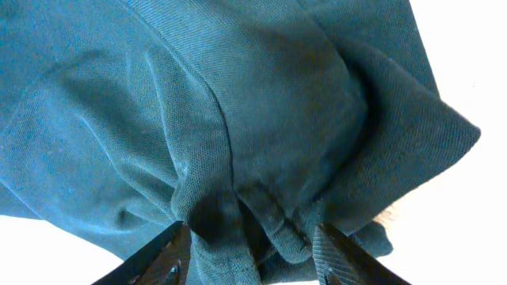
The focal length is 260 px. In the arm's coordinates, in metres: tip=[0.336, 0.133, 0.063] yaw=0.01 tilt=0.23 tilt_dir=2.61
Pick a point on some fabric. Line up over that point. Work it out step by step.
Fabric: pixel (207, 137)
Going straight down, the gripper lands at: (272, 170)
Gap right in the picture ~ -0.025 m
Gap up in the picture ~ 0.029 m
Picture right, in the arm's axes = (cos(yaw), sin(yaw)) = (cos(0.01), sin(0.01)) = (1.000, 0.010)
Picture up, in the arm's axes = (-sin(yaw), cos(yaw)) = (-0.010, 1.000)
Move = gap right * picture right + gap up * picture up = -0.025 * (1.000, 0.010) + 0.029 * (-0.010, 1.000) = (-0.025, 0.029) m
Target = tip + move = (0.336, 0.133) + (-0.025, 0.029) = (0.311, 0.162) m
Length of the move = sqrt((-0.025)**2 + 0.029**2) = 0.038 m
Already lined up (within 0.02 m)? 0.038 >= 0.02, so no
